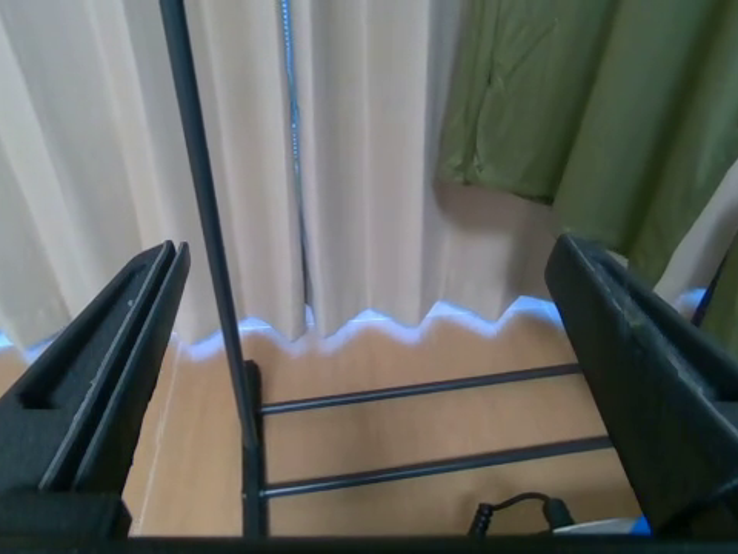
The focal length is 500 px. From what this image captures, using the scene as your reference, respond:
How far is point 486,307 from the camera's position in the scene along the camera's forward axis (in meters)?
1.015

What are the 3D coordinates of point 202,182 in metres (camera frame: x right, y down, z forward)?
(-0.148, -0.084, 0.436)

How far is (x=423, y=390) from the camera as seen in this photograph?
89.1cm

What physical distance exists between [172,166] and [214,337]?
1.212 ft

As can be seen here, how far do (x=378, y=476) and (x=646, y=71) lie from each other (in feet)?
2.069

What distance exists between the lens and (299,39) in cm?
60.7

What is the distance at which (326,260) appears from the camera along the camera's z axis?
0.829 meters

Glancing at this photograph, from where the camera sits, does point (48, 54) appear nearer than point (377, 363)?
Yes

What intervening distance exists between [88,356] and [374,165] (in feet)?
2.239

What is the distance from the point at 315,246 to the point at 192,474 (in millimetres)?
408

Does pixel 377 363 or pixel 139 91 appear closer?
pixel 139 91

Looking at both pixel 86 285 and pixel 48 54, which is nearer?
pixel 48 54

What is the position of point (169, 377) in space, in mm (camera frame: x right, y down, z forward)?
(-366, 185, 900)

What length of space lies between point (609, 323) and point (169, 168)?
68.7 centimetres

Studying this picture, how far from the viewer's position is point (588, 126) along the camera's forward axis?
1.927 ft

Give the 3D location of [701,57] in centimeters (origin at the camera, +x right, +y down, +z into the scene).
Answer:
(31.8, -21.0, 50.3)

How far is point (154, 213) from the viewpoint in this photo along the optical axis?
738mm

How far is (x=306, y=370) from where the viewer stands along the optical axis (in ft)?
2.988

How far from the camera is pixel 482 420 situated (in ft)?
2.806

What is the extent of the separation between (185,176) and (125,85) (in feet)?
0.499

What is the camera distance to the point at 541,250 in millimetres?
941
